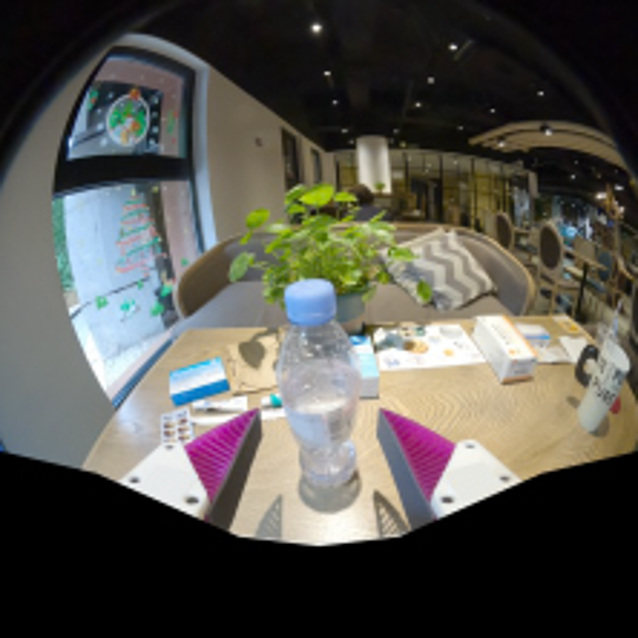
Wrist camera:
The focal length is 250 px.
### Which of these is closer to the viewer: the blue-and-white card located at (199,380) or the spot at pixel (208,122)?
The blue-and-white card located at (199,380).

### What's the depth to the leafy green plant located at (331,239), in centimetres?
39cm.

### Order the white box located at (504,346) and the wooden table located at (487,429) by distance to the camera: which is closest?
The wooden table.

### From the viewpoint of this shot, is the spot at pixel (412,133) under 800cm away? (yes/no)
Yes.

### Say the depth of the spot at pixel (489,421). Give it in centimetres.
27cm.

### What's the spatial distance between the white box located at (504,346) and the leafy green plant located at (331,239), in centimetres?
34cm.

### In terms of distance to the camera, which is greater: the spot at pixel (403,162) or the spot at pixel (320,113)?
The spot at pixel (403,162).

